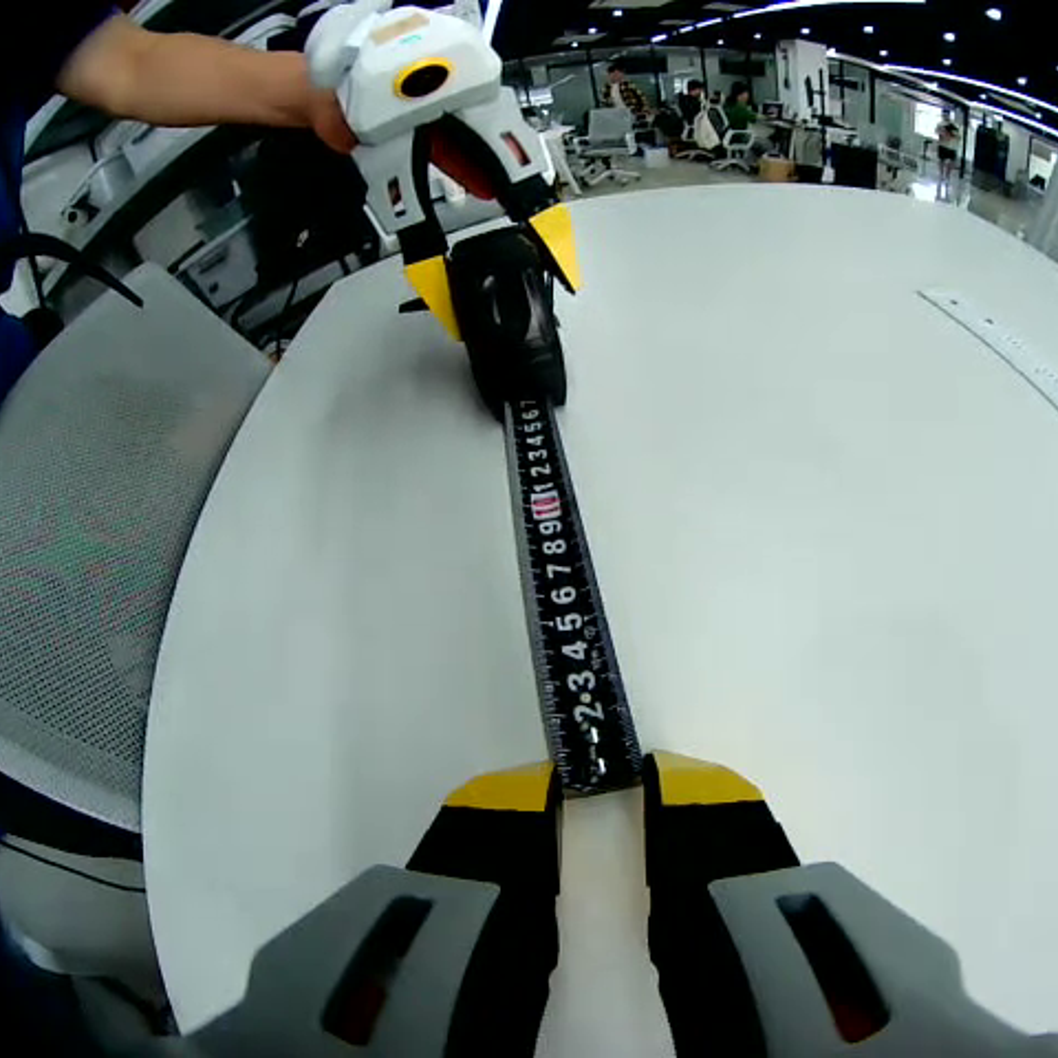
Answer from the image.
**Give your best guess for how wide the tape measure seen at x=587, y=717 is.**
Somewhere near 2.3 cm.

